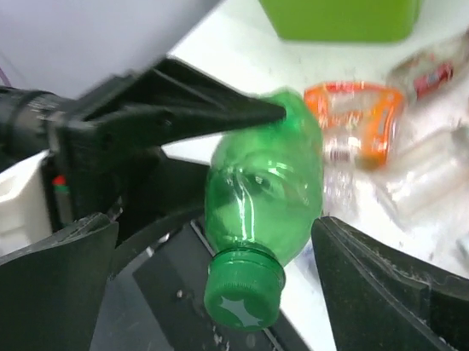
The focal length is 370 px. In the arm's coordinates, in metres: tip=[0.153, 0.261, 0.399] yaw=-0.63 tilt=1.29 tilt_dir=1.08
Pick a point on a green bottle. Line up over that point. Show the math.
Green bottle: pixel (263, 192)
Spot straight below the gripper: (228, 228)
Gap right in the image ≈ 0.015 m
Gap up in the image ≈ 0.016 m
Image right, in the arm's axes = (cos(yaw), sin(yaw)) = (cos(-0.63), sin(-0.63)) = (0.808, -0.589)
Image up, in the arm's axes = (-sin(yaw), cos(yaw)) = (0.589, 0.808)
Move = gap right * image right + gap up * image up = 0.015 * (0.808, -0.589) + 0.016 * (0.589, 0.808) = (0.022, 0.004) m
Target = tip + move = (0.153, 0.261) + (0.022, 0.004) = (0.175, 0.265) m
Length of the move = sqrt(0.022^2 + 0.004^2) = 0.022 m
Lined up before moving (within 0.02 m)? 0.022 >= 0.02, so no
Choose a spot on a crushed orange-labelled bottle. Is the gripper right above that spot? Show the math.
Crushed orange-labelled bottle: pixel (356, 107)
Spot straight below the gripper: (228, 228)
Gap right in the image ≈ 0.047 m
Gap up in the image ≈ 0.238 m
Image right, in the arm's axes = (cos(yaw), sin(yaw)) = (cos(-0.63), sin(-0.63)) = (0.808, -0.589)
Image up, in the arm's axes = (-sin(yaw), cos(yaw)) = (0.589, 0.808)
Move = gap right * image right + gap up * image up = 0.047 * (0.808, -0.589) + 0.238 * (0.589, 0.808) = (0.178, 0.165) m
Target = tip + move = (0.153, 0.261) + (0.178, 0.165) = (0.331, 0.426) m
Length of the move = sqrt(0.178^2 + 0.165^2) = 0.243 m
Lined up (within 0.02 m)? 0.243 >= 0.02, so no
